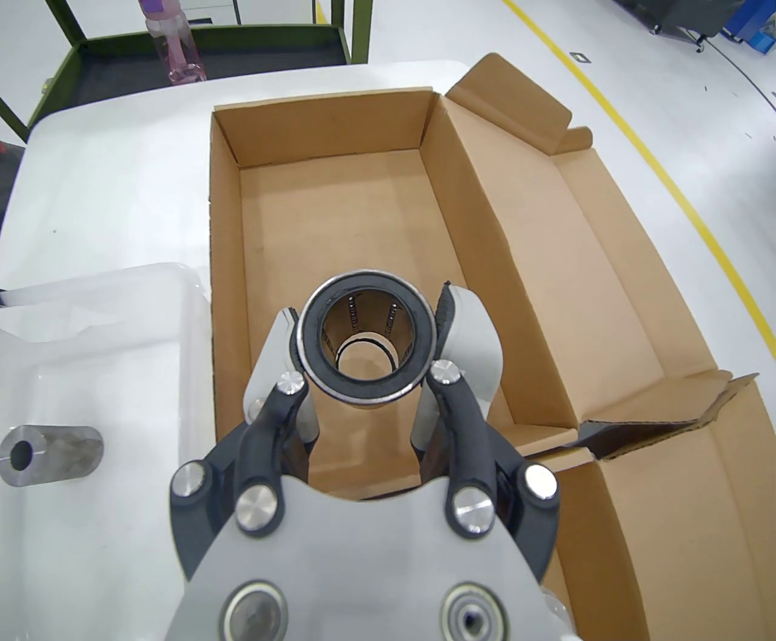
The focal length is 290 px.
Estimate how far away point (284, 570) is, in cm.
4.9
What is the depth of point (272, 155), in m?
0.301
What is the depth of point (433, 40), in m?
1.552
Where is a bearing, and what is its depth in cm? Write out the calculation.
Position in the image: (367, 392)
Edge pixels: (334, 397), (397, 277)
Span in the image = √((397 − 334)² + (397 − 277)²) = 136 px
Physical span ≈ 5.0 cm
Distance = focal length × physical span ÷ span in the image = 290 × 5.0 ÷ 136 = 10.7 cm
